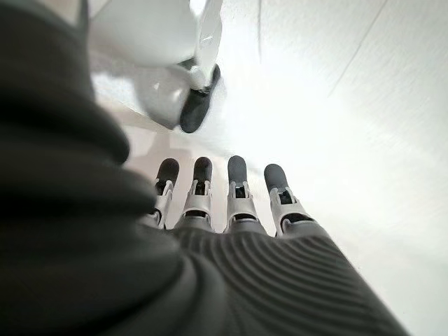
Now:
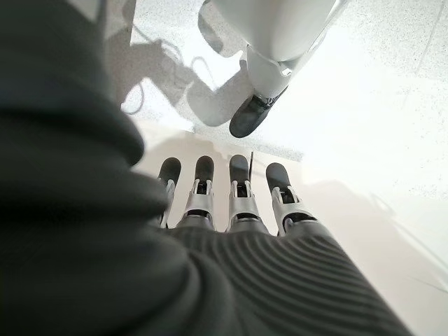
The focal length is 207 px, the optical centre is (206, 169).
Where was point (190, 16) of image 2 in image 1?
out of view
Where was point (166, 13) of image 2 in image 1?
out of view
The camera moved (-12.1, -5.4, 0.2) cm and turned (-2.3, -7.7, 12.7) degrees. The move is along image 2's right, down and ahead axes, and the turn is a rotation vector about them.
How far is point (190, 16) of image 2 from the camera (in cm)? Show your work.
Match in image 1: out of view, so can't triangulate
Depth ≈ 47.3 cm
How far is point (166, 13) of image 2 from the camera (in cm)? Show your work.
Match in image 1: out of view, so can't triangulate
Depth ≈ 48.7 cm
